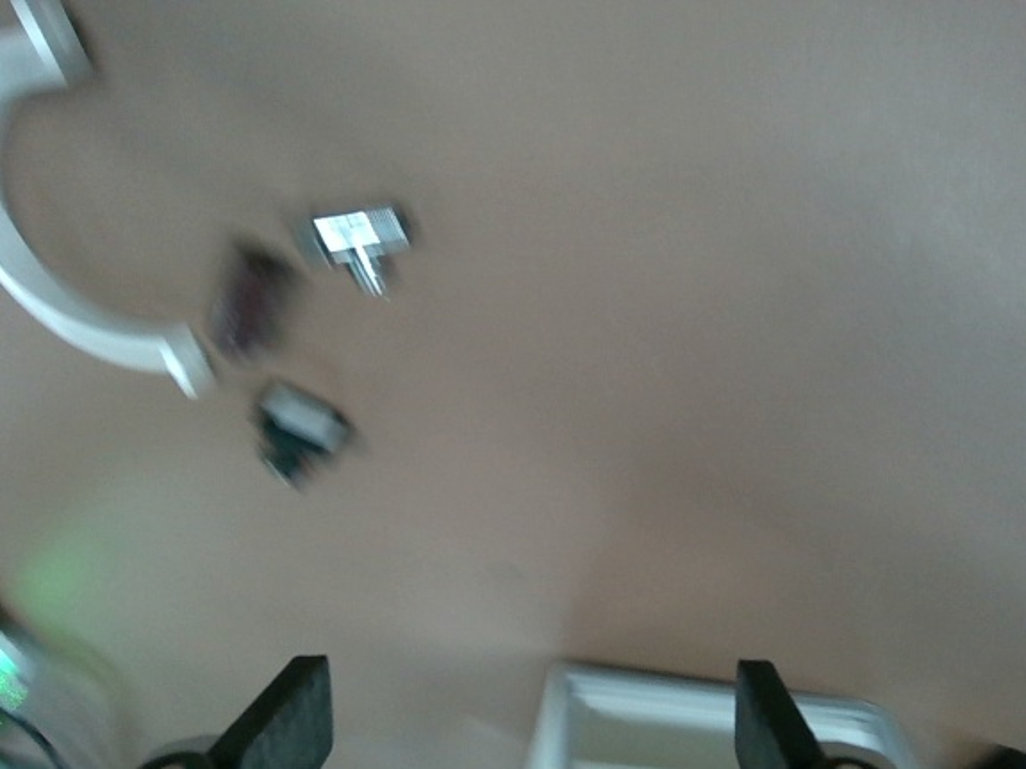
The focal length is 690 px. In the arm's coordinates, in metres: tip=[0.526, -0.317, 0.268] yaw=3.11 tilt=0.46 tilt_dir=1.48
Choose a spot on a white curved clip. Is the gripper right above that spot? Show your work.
White curved clip: at (41, 52)
Spot straight below the gripper: (568, 295)
Offset right in the picture ~ -0.242 m
Offset up in the picture ~ 0.127 m
Picture right, in the arm's axes = (cos(yaw), sin(yaw)) = (cos(3.11), sin(3.11)) = (-1.000, 0.032)
Picture up, in the arm's axes = (-sin(yaw), cos(yaw)) = (-0.032, -1.000)
Move = offset right * picture right + offset up * picture up = -0.242 * (-1.000, 0.032) + 0.127 * (-0.032, -1.000) = (0.238, -0.135) m
Goal = tip + move = (0.526, -0.317) + (0.238, -0.135) = (0.764, -0.452) m
Length of the move = sqrt(0.238**2 + (-0.135)**2) = 0.274 m
Lined up (within 0.02 m)? 0.274 >= 0.02, so no
